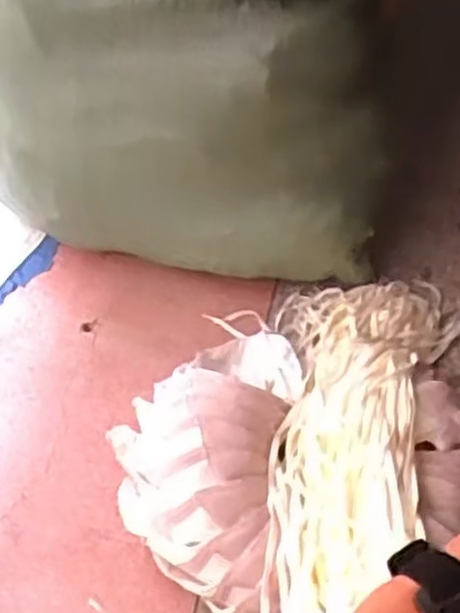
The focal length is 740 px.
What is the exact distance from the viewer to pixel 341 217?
1.195 metres

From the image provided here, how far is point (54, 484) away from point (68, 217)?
443 millimetres

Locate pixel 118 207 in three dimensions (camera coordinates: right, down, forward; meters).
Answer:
(-0.180, -0.161, 1.190)

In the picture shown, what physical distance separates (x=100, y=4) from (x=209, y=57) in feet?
0.557

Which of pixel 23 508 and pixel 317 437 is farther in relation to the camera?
pixel 23 508

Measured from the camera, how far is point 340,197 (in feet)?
3.901

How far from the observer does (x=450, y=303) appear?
1254 millimetres

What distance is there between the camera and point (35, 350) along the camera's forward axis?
1185 mm

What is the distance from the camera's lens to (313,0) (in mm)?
1018

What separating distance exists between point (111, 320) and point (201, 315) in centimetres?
14.9

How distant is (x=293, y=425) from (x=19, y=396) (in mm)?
441

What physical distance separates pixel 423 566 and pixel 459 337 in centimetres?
90.7

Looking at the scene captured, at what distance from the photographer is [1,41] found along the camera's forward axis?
1.108 metres

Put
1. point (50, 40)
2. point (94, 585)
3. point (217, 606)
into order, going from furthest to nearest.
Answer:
point (50, 40) > point (94, 585) > point (217, 606)

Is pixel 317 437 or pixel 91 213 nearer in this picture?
pixel 317 437

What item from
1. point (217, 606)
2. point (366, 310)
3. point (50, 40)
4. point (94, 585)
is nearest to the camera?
point (217, 606)

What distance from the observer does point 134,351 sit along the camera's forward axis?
1.168 meters

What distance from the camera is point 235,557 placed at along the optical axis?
0.815 metres

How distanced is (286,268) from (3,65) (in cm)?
54.9

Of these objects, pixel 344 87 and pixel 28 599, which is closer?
pixel 28 599

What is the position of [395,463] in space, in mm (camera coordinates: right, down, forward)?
(187, 177, 847)

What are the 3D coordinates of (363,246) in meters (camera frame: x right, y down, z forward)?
(0.220, -0.100, 1.216)

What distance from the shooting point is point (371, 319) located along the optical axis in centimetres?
115.0
